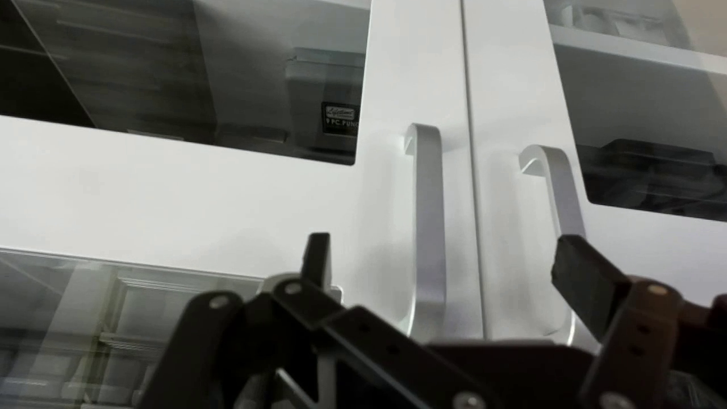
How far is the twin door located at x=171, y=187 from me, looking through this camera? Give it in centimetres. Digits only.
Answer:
19.2
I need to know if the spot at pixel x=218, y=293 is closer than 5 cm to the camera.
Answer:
No.
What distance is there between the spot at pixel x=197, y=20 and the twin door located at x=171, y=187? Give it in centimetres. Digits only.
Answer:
25.8
